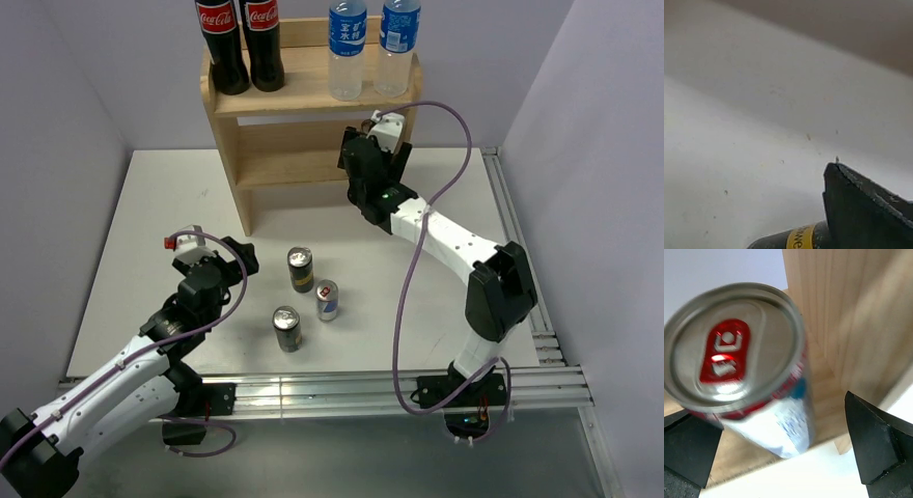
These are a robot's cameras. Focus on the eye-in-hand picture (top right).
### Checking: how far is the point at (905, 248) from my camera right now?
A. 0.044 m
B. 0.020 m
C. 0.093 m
C

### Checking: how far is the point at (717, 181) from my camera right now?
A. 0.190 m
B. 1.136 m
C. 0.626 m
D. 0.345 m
D

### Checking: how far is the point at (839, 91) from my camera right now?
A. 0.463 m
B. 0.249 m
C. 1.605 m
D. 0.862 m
A

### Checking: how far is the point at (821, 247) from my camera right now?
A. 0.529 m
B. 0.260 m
B

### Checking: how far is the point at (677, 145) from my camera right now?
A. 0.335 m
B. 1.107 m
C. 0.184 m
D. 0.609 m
A

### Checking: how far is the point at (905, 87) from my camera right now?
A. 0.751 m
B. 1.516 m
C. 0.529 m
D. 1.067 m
C

